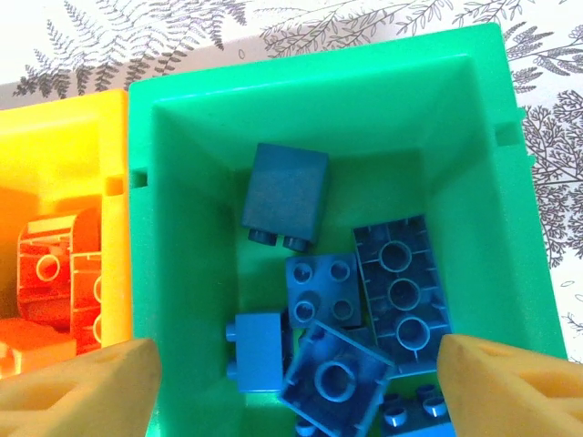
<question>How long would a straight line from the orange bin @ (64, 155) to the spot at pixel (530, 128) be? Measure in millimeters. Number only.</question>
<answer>215</answer>
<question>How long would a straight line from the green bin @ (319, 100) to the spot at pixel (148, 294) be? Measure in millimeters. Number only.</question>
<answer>84</answer>
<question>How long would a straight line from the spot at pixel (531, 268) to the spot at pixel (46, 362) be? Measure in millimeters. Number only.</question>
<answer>165</answer>
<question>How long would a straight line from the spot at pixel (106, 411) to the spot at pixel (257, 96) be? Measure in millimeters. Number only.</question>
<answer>95</answer>
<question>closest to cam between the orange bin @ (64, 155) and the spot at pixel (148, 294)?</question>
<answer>spot at pixel (148, 294)</answer>
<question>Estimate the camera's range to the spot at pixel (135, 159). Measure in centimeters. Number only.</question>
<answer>11.6</answer>
